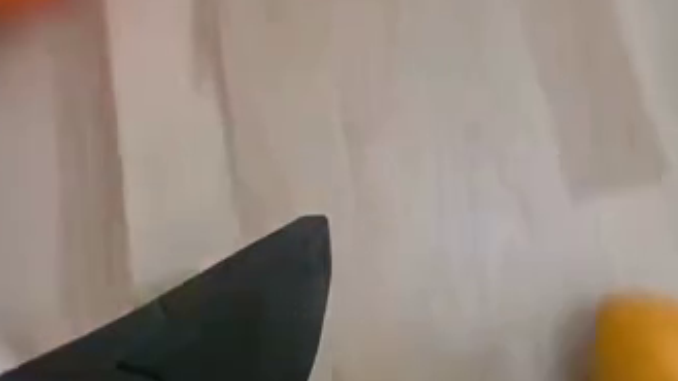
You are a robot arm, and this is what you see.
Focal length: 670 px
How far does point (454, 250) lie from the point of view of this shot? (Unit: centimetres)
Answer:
Around 28cm
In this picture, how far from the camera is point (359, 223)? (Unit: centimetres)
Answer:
Around 29cm
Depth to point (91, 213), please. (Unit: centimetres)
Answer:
Around 30cm
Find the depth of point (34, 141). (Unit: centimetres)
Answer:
Around 31cm
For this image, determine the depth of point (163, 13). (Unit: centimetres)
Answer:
Around 32cm
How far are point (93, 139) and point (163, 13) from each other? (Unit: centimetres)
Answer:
Around 6cm
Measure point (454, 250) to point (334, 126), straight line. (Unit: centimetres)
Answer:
Around 8cm
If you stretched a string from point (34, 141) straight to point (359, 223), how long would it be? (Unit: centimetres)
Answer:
Around 14cm
